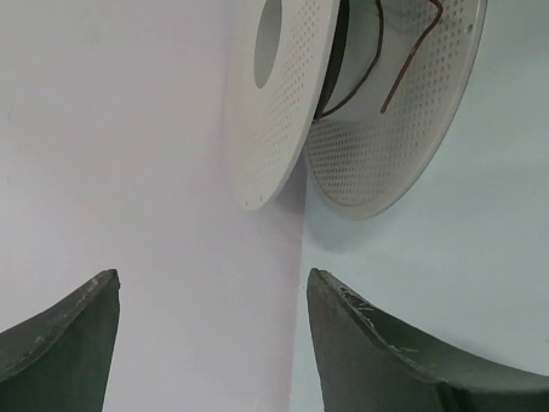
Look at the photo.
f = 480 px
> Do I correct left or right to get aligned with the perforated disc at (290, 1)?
Pretty sure it's right.
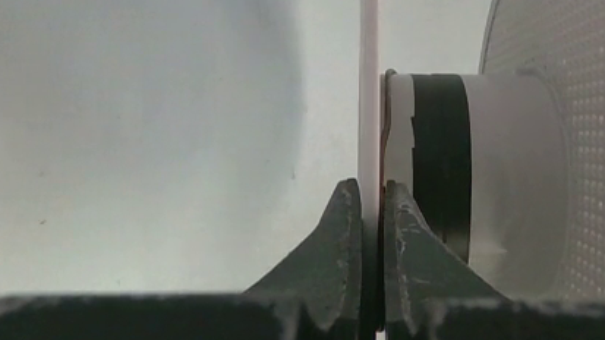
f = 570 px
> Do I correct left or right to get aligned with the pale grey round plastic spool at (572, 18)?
Pretty sure it's right.
